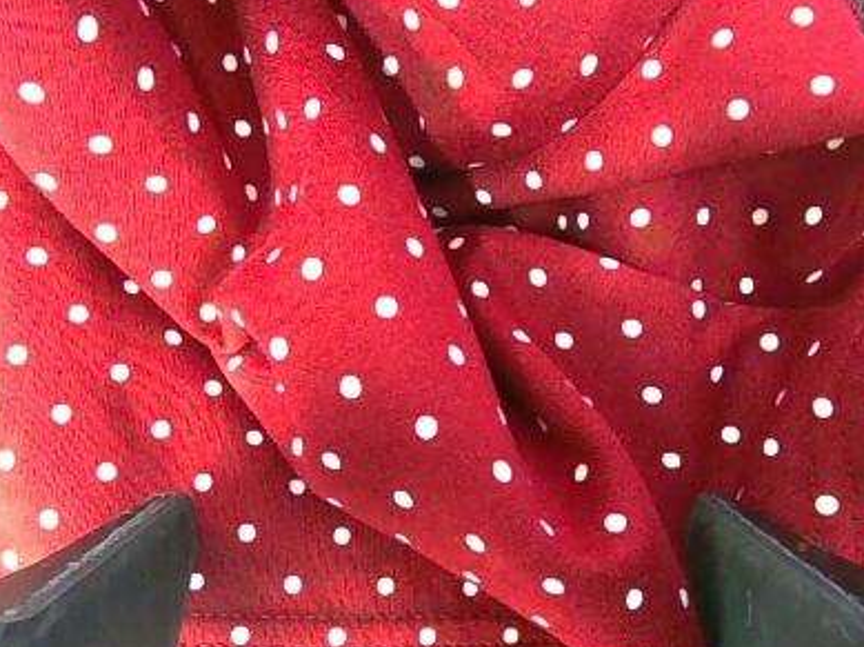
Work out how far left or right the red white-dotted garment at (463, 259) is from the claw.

0.4 cm right

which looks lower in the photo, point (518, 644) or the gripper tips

point (518, 644)

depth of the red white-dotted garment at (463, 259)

around 14.2 cm

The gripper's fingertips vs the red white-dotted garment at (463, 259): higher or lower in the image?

lower

